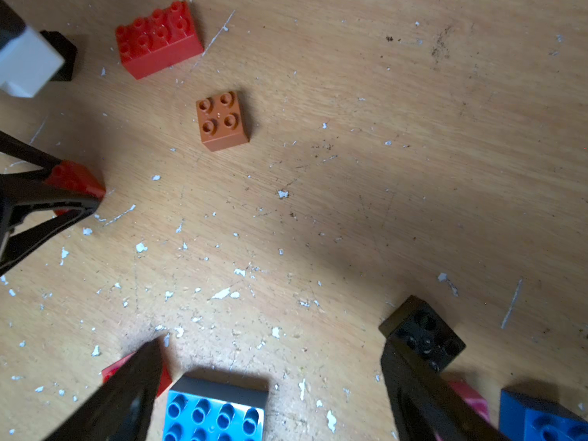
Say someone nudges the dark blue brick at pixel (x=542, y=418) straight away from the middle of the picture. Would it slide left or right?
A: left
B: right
B: right

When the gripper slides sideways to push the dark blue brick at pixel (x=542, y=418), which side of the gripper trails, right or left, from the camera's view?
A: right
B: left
B: left

